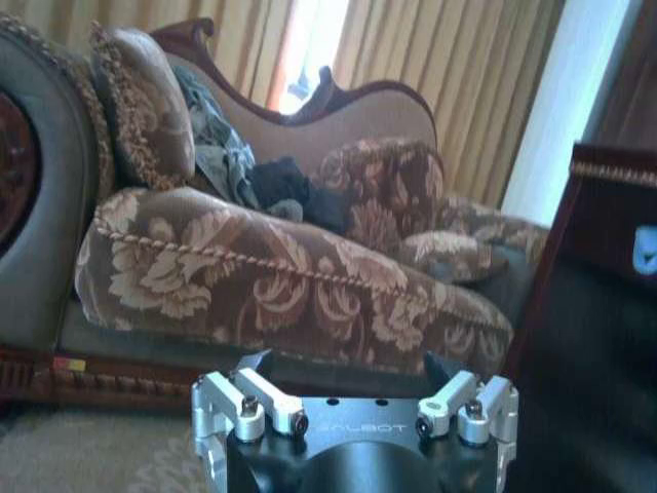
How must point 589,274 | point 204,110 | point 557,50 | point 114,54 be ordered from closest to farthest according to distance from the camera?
point 589,274
point 114,54
point 204,110
point 557,50

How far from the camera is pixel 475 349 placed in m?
1.08

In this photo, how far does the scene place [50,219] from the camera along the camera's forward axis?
2.136 ft

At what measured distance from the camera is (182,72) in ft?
4.37

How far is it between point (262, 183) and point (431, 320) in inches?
27.41

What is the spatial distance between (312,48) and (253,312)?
1852 millimetres

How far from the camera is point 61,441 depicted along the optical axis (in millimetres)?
742

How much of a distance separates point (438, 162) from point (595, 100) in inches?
55.57

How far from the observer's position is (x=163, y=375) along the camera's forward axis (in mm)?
785

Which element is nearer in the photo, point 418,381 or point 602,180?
point 602,180

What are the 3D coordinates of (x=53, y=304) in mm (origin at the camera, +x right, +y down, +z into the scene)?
(-577, 84, 685)

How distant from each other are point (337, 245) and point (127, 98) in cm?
55.3

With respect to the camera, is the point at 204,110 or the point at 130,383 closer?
the point at 130,383

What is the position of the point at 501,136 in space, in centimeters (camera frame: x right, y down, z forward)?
(156.9, -80.0, 310.5)

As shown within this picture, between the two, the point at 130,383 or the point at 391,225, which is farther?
the point at 391,225

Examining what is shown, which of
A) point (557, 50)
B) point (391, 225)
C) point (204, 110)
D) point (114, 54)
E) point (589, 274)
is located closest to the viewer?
point (589, 274)

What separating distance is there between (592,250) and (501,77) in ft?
8.93

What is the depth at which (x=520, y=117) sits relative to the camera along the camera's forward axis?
3090 millimetres

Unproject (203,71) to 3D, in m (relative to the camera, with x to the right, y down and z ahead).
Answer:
(-0.574, -0.596, 1.477)

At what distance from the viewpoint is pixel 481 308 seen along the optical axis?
3.719ft

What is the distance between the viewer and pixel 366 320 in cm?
89.1

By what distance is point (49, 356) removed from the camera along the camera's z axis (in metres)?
0.70

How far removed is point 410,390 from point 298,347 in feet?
1.51
